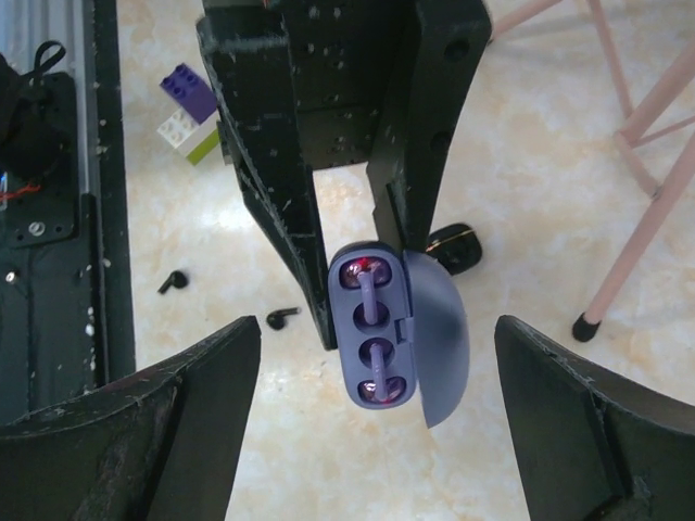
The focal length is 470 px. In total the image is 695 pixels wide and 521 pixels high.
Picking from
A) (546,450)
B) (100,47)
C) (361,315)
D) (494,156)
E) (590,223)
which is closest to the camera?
(546,450)

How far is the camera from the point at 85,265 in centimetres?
49.3

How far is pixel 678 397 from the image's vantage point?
38.0 cm

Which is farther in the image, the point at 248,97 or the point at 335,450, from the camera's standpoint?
the point at 335,450

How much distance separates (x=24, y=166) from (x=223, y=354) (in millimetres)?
487

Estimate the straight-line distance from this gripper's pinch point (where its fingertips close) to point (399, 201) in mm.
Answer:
50

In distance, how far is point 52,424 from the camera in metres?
0.070

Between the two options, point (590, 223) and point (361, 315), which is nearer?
point (361, 315)

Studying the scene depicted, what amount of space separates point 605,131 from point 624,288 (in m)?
0.161

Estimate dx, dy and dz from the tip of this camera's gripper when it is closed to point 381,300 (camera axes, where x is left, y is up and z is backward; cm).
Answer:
(-0.2, 0.8, -1.2)

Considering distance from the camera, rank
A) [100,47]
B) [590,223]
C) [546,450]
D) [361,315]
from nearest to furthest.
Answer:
[546,450] → [361,315] → [590,223] → [100,47]

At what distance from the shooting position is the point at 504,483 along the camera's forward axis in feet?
1.266

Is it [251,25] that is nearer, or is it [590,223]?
[251,25]

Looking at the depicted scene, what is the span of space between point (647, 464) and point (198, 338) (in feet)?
1.445

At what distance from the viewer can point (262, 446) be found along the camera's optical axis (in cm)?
42.4

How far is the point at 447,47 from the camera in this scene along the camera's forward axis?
5.08 inches

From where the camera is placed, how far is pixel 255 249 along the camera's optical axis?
0.473 metres

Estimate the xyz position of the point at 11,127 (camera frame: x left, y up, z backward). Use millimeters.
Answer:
(306, 122, -456)

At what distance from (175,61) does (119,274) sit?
24.7cm

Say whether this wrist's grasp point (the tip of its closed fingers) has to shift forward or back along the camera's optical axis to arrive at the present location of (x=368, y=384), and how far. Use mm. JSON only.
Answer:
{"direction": "forward", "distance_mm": 24}

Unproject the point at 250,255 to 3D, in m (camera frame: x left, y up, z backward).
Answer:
(0.094, 0.005, -0.472)

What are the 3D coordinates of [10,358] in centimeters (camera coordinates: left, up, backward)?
(31.9, -9.4, -47.2)

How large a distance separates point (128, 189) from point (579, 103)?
18.76 inches

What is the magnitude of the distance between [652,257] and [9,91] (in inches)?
23.59

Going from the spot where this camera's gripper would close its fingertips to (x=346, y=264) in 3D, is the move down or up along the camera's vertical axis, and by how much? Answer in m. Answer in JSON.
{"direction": "up", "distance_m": 0.020}

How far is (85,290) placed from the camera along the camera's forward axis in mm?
486

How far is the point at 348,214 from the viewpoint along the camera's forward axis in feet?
1.536
